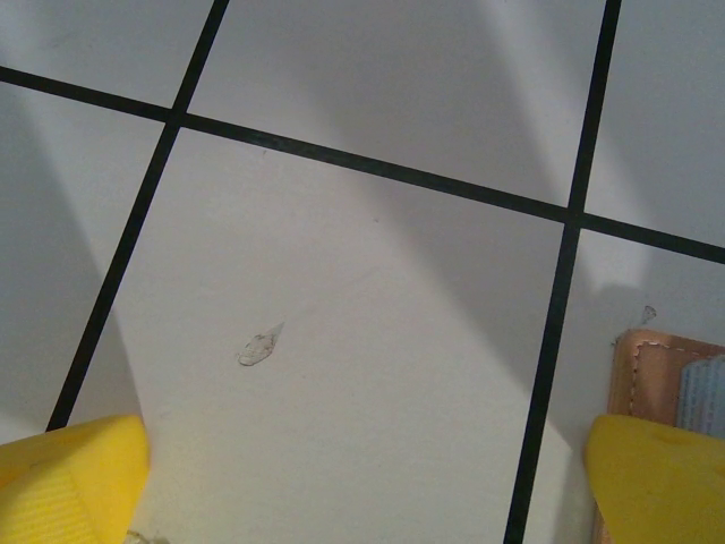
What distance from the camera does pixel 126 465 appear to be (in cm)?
8.7

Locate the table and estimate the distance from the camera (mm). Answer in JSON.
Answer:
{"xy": [340, 283], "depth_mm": 102}

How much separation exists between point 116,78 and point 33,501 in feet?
0.320

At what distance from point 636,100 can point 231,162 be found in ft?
0.333

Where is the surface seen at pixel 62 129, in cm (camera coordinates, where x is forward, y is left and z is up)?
(11.0, 7.4, 3.6)

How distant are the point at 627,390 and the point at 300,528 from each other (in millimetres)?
76

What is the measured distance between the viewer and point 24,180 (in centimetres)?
10.8

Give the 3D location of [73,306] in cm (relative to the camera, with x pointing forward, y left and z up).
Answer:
(10.2, 6.6, -0.7)

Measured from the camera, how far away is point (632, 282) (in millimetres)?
102

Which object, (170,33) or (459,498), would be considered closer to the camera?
(459,498)

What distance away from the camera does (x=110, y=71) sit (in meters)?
0.114

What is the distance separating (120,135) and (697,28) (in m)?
0.149

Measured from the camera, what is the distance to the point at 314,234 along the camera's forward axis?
0.344 ft

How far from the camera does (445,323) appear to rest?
0.100m

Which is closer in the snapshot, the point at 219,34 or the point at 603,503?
the point at 603,503

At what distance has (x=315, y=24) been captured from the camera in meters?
0.116

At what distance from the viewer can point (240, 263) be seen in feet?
0.339
